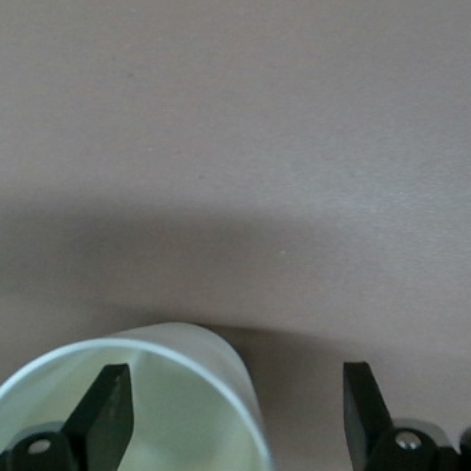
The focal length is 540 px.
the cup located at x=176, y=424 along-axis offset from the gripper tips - 31 mm
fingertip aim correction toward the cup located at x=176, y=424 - left 21 mm, down 31 mm
